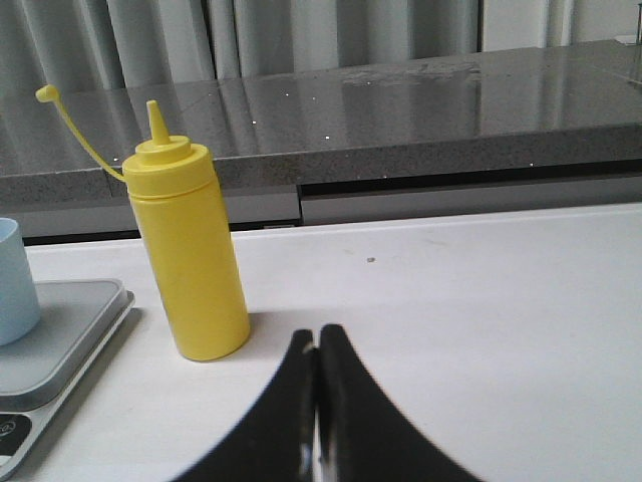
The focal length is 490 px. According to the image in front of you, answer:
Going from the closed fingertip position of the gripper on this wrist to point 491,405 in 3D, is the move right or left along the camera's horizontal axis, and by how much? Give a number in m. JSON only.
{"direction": "right", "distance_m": 0.112}

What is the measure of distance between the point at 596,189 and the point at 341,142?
295 millimetres

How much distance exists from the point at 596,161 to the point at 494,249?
15.5 centimetres

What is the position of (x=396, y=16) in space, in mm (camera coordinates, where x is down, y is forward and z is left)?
(-462, 1081, -172)

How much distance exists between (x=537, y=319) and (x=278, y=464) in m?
0.39

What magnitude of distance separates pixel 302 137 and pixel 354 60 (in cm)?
59.6

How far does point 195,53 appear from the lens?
1.12 meters

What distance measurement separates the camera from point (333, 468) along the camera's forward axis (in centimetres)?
7.9

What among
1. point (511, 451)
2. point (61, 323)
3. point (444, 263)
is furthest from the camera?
point (444, 263)

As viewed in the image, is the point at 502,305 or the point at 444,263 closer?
the point at 502,305

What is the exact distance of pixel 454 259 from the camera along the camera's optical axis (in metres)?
0.50

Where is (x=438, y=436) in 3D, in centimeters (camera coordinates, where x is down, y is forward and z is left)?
(13.0, 31.3, -7.6)

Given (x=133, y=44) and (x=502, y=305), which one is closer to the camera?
(x=502, y=305)

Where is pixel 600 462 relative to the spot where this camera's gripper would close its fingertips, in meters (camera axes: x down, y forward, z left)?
(0.101, 0.168, -0.159)

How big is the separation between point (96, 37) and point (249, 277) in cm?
88.4

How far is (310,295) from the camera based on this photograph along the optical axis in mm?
472

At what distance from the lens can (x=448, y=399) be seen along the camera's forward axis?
1.110 ft

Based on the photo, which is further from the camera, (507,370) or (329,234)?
(329,234)

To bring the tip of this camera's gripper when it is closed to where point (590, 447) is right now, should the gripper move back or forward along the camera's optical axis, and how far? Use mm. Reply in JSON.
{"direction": "forward", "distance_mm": 177}

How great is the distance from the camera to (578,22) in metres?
1.03

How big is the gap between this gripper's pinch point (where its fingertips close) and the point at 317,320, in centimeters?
32.3

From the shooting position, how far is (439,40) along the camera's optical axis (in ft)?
3.63

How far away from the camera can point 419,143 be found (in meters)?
0.55

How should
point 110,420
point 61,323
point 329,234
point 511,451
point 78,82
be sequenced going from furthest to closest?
point 78,82 → point 329,234 → point 61,323 → point 110,420 → point 511,451

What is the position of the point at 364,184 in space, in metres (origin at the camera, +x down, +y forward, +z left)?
(-0.055, 0.601, -0.057)

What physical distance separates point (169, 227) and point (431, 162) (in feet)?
1.03

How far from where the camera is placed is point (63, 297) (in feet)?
1.44
